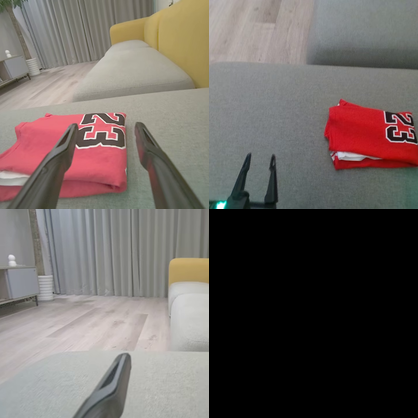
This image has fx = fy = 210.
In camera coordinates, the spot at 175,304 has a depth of 1.32m.
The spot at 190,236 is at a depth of 3.37m.
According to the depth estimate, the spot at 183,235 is 3.40m from the camera.
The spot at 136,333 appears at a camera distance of 1.78m.
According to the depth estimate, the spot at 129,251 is 3.70m from the camera.
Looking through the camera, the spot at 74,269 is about 4.02m away.
